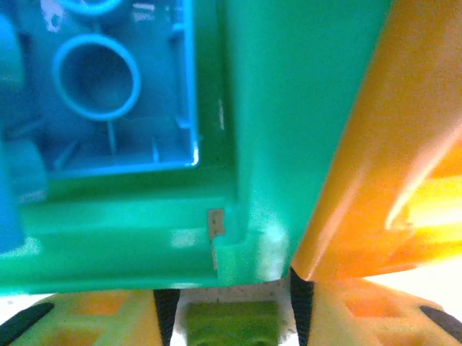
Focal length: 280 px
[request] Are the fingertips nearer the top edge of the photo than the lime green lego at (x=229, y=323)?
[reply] yes
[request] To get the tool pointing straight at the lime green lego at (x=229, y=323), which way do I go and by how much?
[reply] 1mm to the left, 12mm down
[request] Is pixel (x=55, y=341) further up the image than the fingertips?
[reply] no
